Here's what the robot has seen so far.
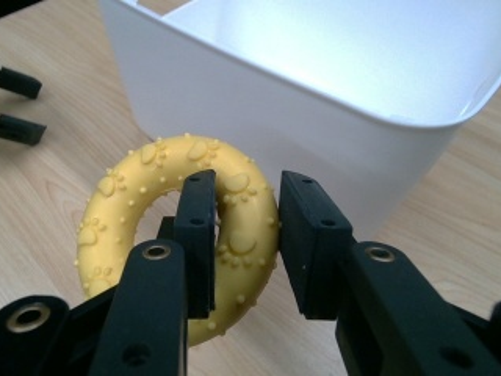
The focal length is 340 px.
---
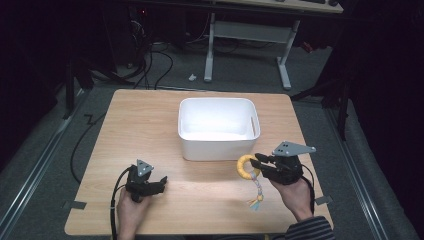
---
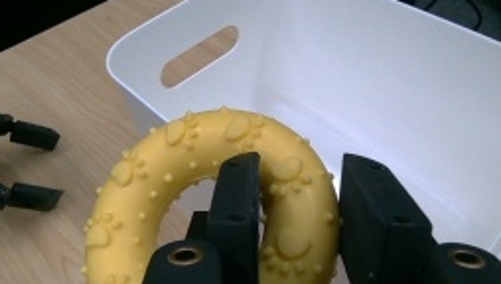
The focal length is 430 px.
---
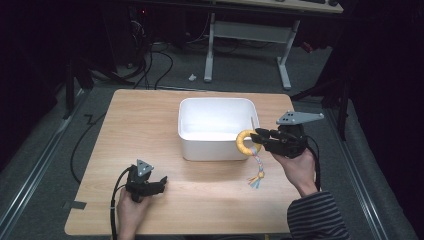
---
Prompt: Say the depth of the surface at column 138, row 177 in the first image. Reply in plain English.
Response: Around 0.117 m.

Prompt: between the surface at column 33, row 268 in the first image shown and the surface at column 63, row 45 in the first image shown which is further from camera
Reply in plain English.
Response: The surface at column 63, row 45 in the first image shown is farther.

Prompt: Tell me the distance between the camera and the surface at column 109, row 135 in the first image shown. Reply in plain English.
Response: Depth: 0.332 m.

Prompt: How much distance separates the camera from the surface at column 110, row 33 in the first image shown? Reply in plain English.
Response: About 0.237 m from the camera.

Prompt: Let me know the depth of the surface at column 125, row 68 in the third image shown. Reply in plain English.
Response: Maybe 0.301 m.

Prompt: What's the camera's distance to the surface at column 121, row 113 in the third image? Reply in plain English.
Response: The depth is 0.465 m.

